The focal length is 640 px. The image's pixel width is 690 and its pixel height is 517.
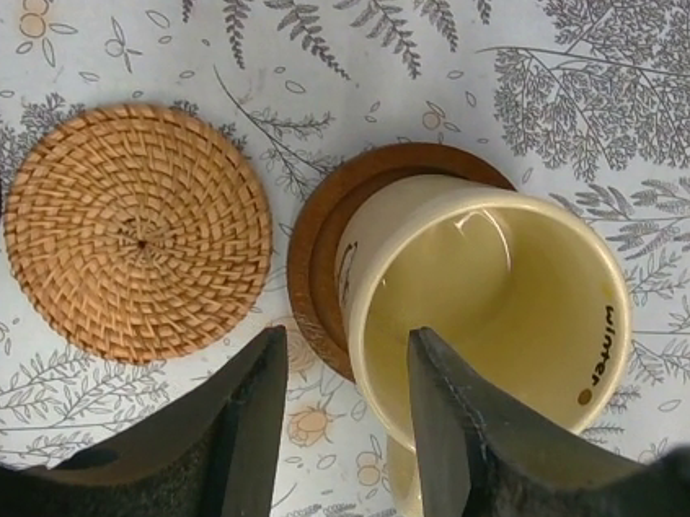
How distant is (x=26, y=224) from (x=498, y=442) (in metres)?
0.231

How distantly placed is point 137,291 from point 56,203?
0.047 meters

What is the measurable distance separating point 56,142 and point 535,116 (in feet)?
0.650

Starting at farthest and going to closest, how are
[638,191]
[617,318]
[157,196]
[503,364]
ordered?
1. [638,191]
2. [157,196]
3. [503,364]
4. [617,318]

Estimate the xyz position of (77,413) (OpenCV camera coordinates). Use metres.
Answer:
(-0.116, 0.067, 0.277)

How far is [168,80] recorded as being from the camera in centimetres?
25.6

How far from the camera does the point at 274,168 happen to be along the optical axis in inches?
10.53

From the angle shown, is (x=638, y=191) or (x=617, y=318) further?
(x=638, y=191)

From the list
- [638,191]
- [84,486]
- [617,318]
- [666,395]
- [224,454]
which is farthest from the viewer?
[666,395]

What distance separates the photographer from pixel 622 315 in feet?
0.588

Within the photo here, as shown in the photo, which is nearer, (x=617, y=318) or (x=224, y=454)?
(x=224, y=454)

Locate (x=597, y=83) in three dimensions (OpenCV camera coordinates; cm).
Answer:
(11.0, -7.6, 27.6)

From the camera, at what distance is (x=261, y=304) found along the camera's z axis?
0.909 ft

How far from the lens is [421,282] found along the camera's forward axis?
0.267 metres

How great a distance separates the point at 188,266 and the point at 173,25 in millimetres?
97

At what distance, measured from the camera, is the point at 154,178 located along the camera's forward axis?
0.844 ft

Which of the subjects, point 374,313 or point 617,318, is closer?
point 617,318

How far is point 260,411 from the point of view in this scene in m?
0.104

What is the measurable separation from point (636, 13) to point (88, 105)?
0.763 feet

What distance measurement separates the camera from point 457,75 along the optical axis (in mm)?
269

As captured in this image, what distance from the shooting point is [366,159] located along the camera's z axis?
0.261 meters

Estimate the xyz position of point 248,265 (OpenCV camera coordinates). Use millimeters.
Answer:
(-40, 3, 268)

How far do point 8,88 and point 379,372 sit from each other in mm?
184
